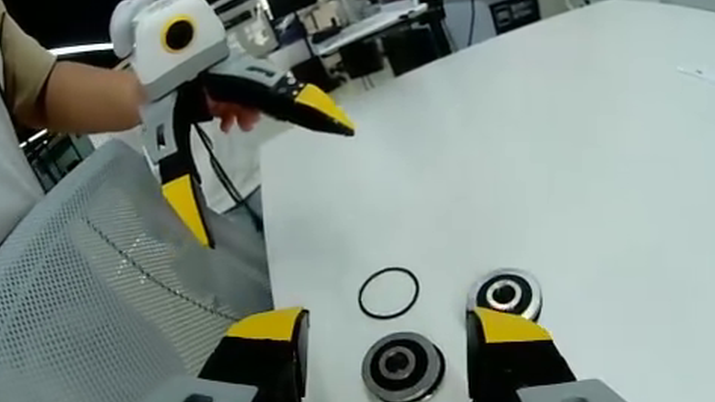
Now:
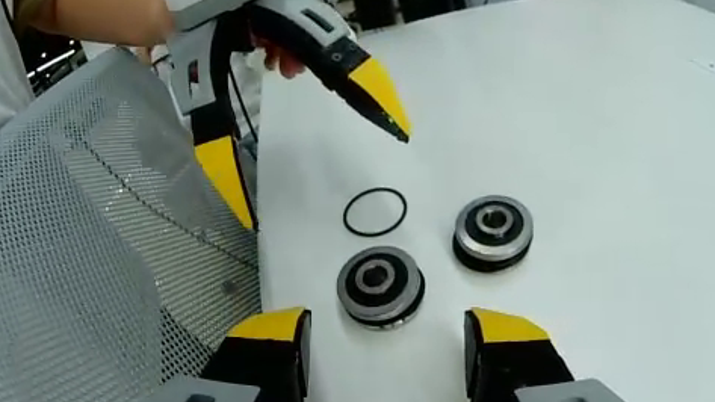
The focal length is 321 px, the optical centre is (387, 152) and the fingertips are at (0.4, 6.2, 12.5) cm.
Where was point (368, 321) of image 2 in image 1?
out of view
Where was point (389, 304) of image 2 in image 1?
[412, 387]
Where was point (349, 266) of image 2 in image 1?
[372, 354]
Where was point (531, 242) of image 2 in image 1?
[540, 308]
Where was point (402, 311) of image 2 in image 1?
[425, 391]
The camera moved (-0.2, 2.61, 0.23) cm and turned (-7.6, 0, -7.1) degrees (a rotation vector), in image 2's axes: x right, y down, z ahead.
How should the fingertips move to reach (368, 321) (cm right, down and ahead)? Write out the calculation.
Match in image 1: out of view, so can't triangulate
Estimated depth ≈ 13.5 cm
Right of the camera ≈ -0.9 cm
Down from the camera ≈ 7.9 cm
From the fingertips = (right, down, depth) - fingertips = (-0.9, 7.9, 13.5) - (0.4, 6.2, 12.5) = (-1.3, 1.7, 1.0) cm
Between the fingers? maybe
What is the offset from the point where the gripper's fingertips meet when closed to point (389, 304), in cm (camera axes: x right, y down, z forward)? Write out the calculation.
Match in image 1: (412, 387)
Lens distortion: too large to triangulate
Estimated depth ≈ 13.4 cm
Right of the camera ≈ 0.1 cm
Down from the camera ≈ 6.9 cm
From the fingertips = (right, down, depth) - fingertips = (0.1, 6.9, 13.4) - (0.4, 6.2, 12.5) = (-0.3, 0.7, 0.9) cm
Between the fingers? maybe
